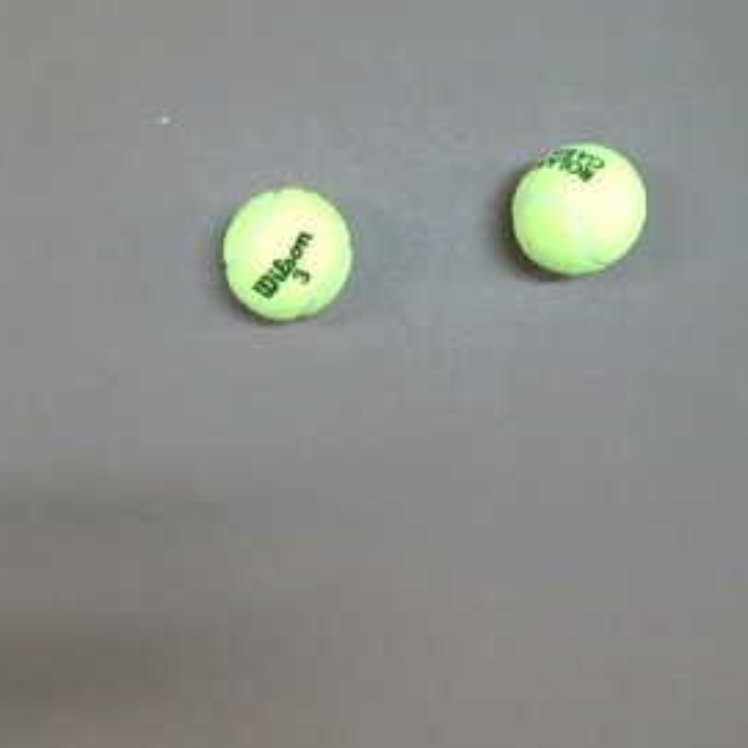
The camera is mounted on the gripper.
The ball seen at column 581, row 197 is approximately 6.6 cm in width.
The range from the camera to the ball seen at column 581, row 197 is 53.8 cm.
